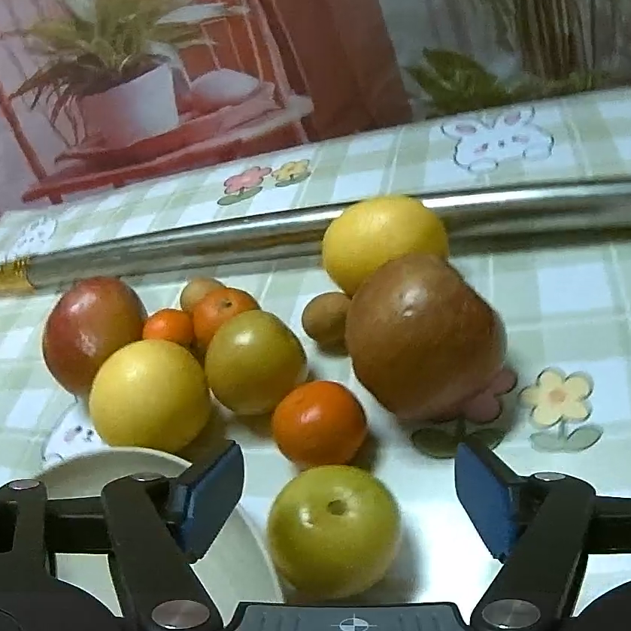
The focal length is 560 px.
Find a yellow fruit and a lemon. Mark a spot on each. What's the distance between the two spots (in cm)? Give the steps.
Yellow fruit: at (149, 398), depth ≈ 23.3 cm
Lemon: at (374, 232), depth ≈ 25.3 cm
Difference in the image plane ≈ 12.3 cm
Depth difference = 25.3 - 23.3 = 2.0 cm
Straight-line distance = √(difference in the image plane² + depth difference²) = √(12.3² + 2.0²) = 12.5 cm
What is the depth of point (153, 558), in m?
0.069
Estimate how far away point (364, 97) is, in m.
0.614
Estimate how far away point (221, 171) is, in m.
0.470
